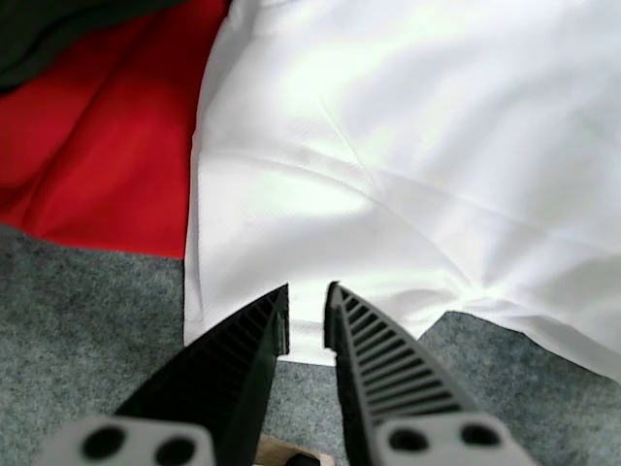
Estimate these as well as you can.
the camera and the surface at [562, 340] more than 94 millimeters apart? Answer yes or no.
Yes
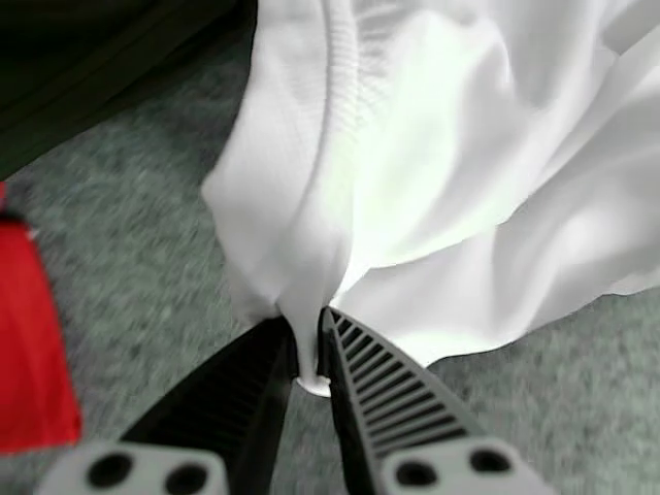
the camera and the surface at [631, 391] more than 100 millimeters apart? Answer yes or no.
Yes
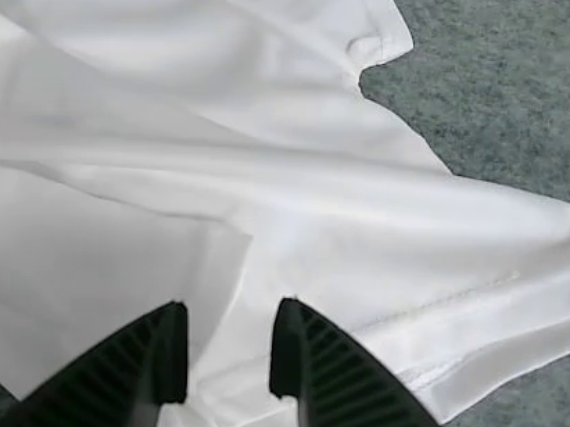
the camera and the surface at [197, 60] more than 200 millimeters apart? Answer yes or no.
Yes
